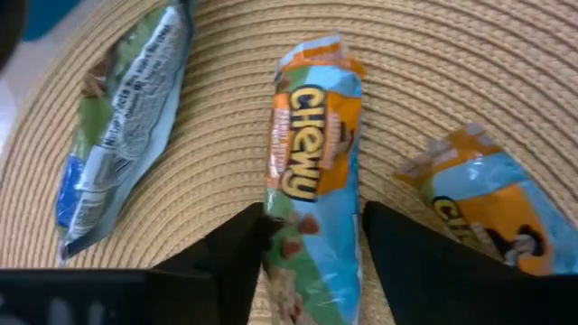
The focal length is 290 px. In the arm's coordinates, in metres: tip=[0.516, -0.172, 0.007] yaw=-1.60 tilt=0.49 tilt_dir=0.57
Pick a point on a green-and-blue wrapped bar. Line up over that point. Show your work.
Green-and-blue wrapped bar: pixel (122, 126)
Where the gripper would land: (318, 216)
Gap right in the image ≈ -0.078 m
Gap up in the image ≈ 0.036 m
Image right, in the arm's axes = (cos(yaw), sin(yaw)) = (cos(-1.60), sin(-1.60)) = (-0.029, -1.000)
Image up, in the arm's axes = (-sin(yaw), cos(yaw)) = (1.000, -0.029)
Move = gap right · image right + gap up · image up = -0.078 · (-0.029, -1.000) + 0.036 · (1.000, -0.029) = (0.038, 0.077) m
Target = tip + move = (0.516, -0.172) + (0.038, 0.077) = (0.554, -0.095) m
Distance to move = √(0.038² + 0.077²) = 0.086 m
Lined up before the move (within 0.02 m)? 0.086 ≥ 0.02, so no
